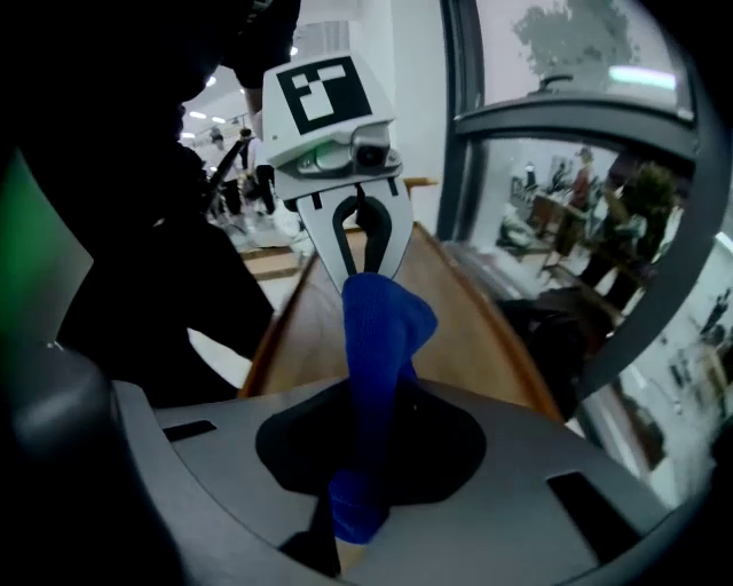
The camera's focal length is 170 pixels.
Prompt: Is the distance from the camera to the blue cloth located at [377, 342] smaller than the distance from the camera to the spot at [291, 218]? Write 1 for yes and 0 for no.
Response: 1

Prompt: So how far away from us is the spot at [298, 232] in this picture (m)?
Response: 1.033 m or so.

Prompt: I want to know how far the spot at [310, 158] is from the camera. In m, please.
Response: About 0.105 m from the camera.

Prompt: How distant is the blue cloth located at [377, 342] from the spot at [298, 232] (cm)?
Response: roughly 113.3 cm

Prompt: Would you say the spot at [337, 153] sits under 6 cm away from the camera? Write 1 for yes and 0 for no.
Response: 0

